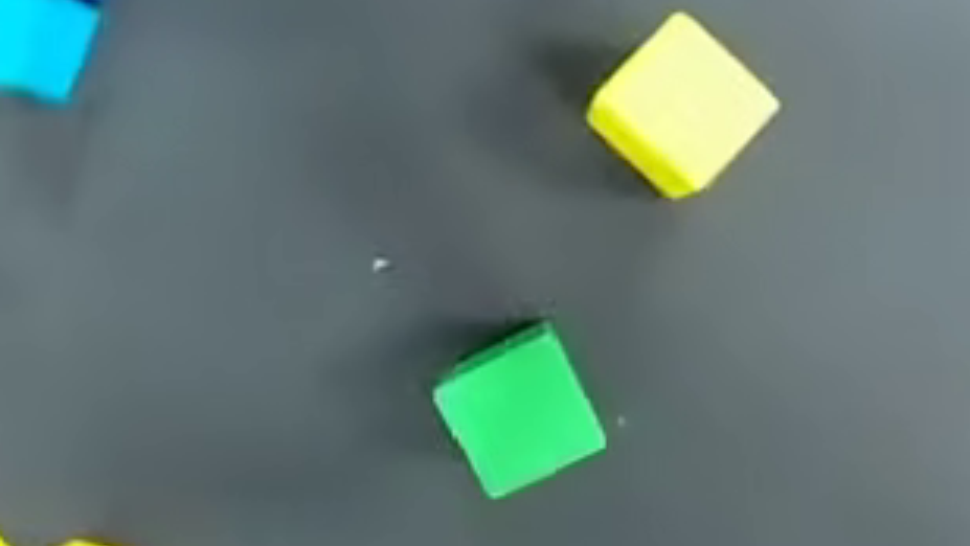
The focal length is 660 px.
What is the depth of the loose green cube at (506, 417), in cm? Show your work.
Actual size ≈ 3.1 cm
Opposite edges: (456, 443), (580, 381)
Size in pixels = sqrt((580 - 456)^2 + (443 - 381)^2) = 139 px
Depth = focal length * actual size / size in pixels = 660 * 3.1 / 139 = 14.7 cm
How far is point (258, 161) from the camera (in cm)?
16.6
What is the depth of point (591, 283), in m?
0.172
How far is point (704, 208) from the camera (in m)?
0.168
